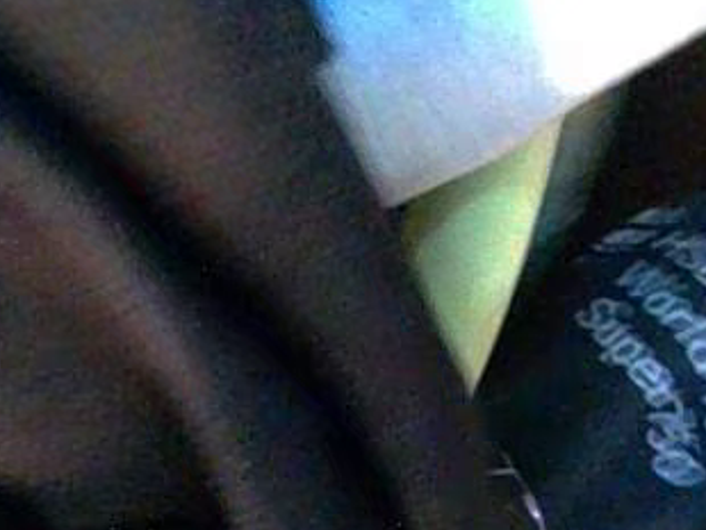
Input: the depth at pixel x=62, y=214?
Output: about 6.2 centimetres
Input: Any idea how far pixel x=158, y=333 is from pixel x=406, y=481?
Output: about 2.1 centimetres
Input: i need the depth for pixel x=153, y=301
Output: about 6.2 centimetres
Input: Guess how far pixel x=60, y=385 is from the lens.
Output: about 7.3 centimetres
